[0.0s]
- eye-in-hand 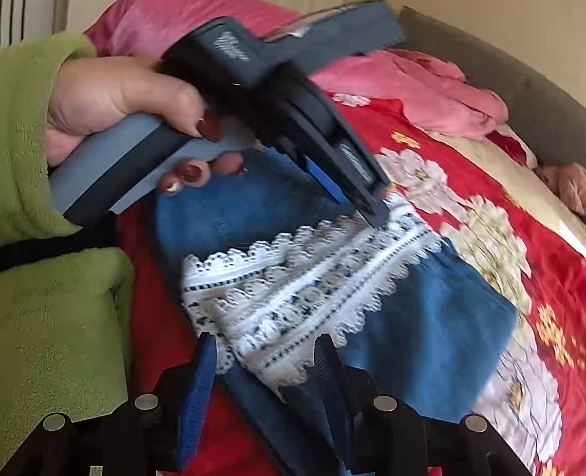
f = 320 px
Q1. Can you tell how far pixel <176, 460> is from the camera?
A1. 2.2 inches

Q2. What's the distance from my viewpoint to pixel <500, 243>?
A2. 14.8 inches

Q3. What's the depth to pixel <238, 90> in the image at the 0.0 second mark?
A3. 4.9 inches

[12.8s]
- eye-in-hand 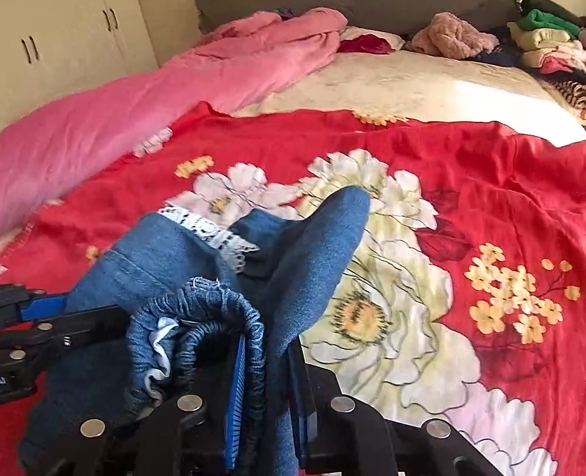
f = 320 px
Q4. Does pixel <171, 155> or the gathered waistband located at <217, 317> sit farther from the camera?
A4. pixel <171, 155>

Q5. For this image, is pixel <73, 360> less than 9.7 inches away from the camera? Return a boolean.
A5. true

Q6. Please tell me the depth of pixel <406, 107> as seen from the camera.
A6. 23.4 inches

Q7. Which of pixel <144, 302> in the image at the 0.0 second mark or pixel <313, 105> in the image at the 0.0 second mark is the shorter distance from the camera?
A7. pixel <313, 105> in the image at the 0.0 second mark

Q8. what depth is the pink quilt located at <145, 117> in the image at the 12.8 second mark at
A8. 21.9 inches

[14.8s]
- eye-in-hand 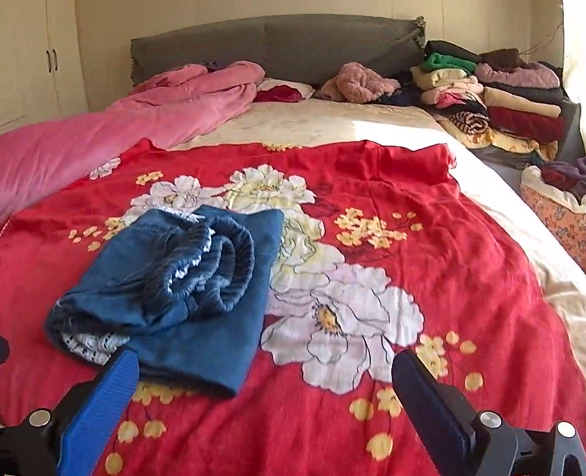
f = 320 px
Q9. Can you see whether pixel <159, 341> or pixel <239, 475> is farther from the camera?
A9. pixel <159, 341>

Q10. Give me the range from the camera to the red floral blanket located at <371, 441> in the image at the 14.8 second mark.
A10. 6.5 inches

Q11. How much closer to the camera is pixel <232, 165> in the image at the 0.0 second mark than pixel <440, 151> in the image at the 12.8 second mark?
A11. 7.0 inches

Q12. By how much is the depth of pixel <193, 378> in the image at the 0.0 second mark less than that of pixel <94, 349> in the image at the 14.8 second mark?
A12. 4.8 inches

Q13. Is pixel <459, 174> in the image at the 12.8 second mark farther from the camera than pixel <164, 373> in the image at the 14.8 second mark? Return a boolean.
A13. true

